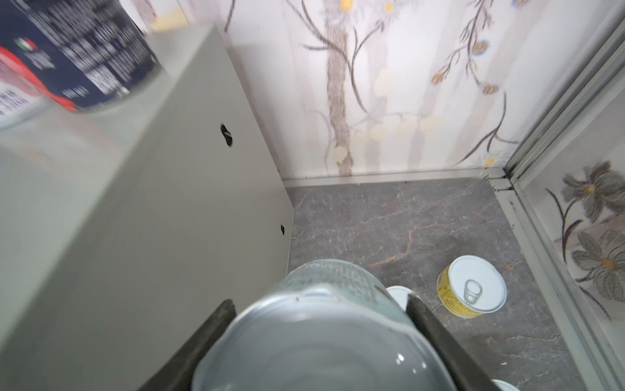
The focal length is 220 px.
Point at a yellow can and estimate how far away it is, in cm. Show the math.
Location: (469, 282)
Endpoints: (447, 308), (495, 268)
Apparent size = √((495 - 447)² + (308 - 268)²) = 62 px
Physical size ≈ 9.2 cm
Distance = focal length × physical size / apparent size = 220 × 9.2 / 62 = 32.6 cm
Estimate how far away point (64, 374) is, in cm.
9.4
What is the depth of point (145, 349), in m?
0.129
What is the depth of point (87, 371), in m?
0.101
